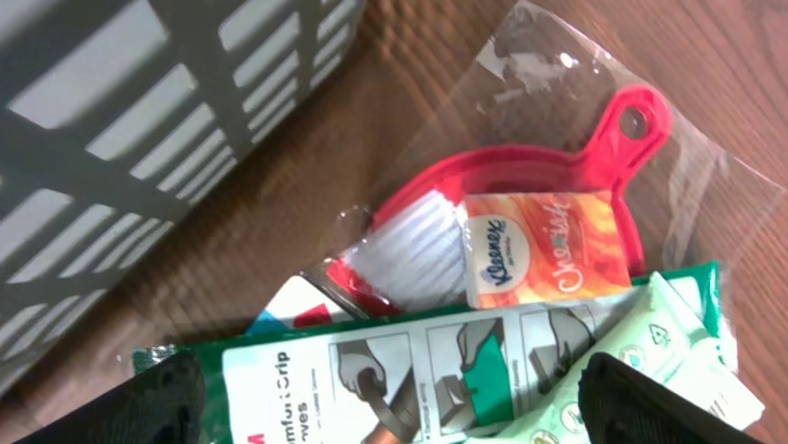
> Vertically, in the gripper's view, how far is the basket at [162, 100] from the jaws' center line in millimetres?
Up: 54 millimeters.
> how much further forward from the fingertips to the packets
Measure in millimetres.
96 millimeters.
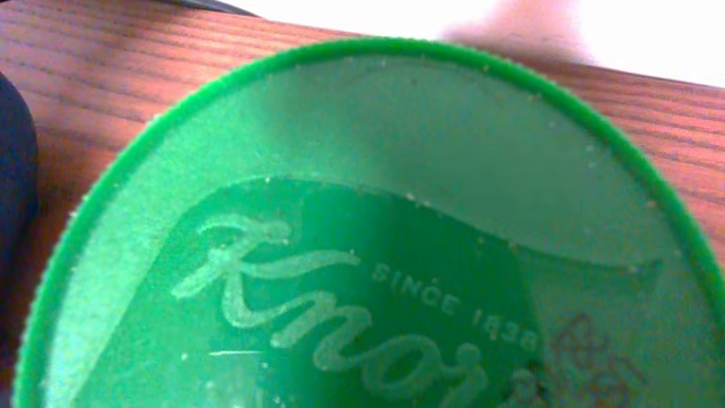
> Vertically, in the gripper's view, how far is the Knorr container at [374, 249] from the jaws' center line in millimetres?
Up: 51 millimeters.
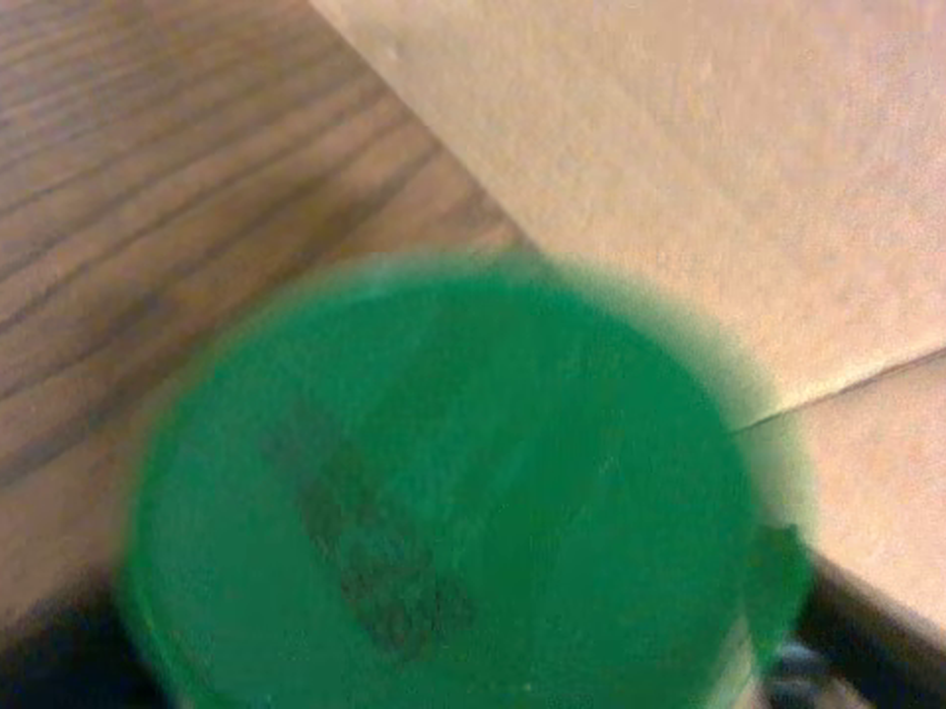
> Vertically, in the gripper's view, how far is the cardboard box at [783, 178] from the jaws' center line in millimetres?
Up: 49 millimeters.
